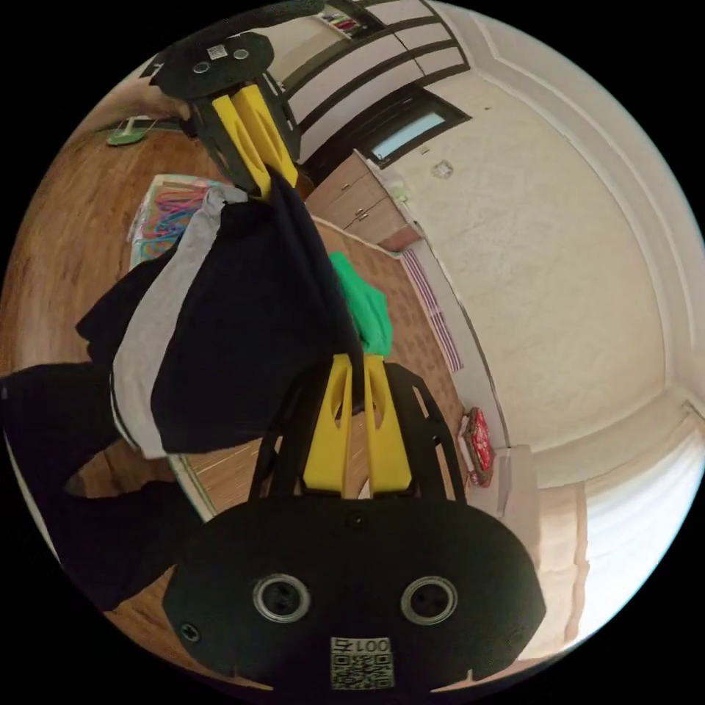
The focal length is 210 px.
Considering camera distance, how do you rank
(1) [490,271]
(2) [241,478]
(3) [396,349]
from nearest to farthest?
(2) [241,478], (3) [396,349], (1) [490,271]

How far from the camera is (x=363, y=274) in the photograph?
1.188 meters

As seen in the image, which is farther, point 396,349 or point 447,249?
point 447,249

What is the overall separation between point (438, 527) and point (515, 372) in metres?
2.041

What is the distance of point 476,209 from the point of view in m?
1.393

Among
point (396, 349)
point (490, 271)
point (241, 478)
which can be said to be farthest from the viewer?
point (490, 271)

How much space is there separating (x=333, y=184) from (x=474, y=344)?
216.1 centimetres

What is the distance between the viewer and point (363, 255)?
4.264ft

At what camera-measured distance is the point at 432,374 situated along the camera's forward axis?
1466 mm

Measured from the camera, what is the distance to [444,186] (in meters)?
1.495

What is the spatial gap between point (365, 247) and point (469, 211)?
113.2 cm

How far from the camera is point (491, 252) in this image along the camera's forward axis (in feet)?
4.689

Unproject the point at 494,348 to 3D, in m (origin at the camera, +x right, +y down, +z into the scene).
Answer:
(1.251, -0.104, 1.599)

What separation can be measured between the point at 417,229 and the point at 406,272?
0.425 meters

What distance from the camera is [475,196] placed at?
4.443 ft

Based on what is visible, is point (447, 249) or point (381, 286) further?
point (447, 249)

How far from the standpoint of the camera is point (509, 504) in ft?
3.446

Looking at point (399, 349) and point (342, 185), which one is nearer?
point (399, 349)

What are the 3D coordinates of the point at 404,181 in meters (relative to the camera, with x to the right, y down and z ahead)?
(0.531, -1.923, 1.697)

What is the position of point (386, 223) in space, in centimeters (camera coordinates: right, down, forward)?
(27.1, -117.2, 153.8)

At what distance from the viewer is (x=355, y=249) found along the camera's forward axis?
4.074 feet

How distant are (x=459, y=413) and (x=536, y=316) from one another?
109.6cm

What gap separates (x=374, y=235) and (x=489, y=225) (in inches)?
41.60
